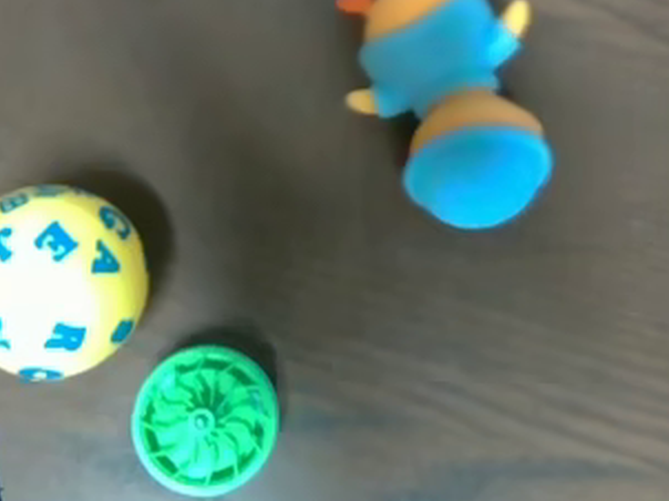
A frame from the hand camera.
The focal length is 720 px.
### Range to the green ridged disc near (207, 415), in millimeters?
250 millimeters

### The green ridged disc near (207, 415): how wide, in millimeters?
51 millimeters

